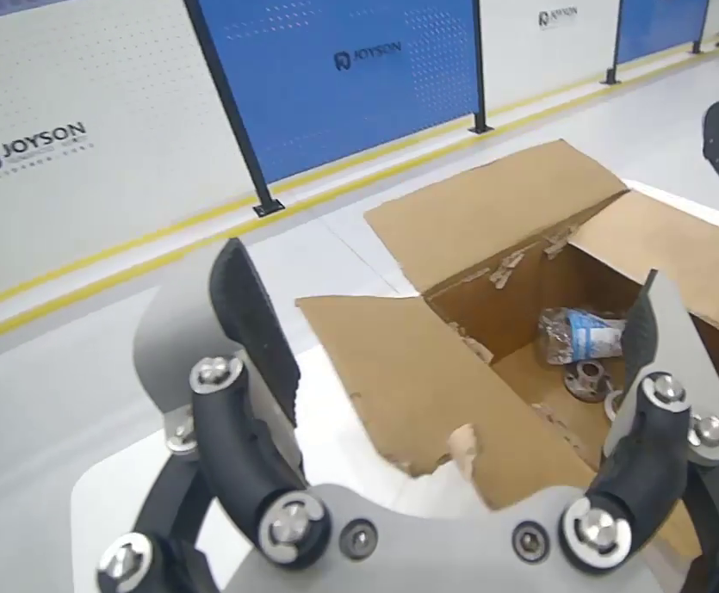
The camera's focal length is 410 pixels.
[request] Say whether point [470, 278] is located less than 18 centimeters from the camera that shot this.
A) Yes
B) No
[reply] B
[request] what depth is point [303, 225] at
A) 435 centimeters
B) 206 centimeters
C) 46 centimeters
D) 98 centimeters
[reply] B
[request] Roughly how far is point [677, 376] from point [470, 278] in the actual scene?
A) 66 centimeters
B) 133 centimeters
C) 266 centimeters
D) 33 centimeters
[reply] D
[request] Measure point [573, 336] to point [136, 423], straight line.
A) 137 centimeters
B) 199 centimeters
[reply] A
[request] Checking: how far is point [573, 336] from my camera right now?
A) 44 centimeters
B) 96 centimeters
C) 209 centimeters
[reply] A
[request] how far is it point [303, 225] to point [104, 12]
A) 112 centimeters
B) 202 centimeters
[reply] A
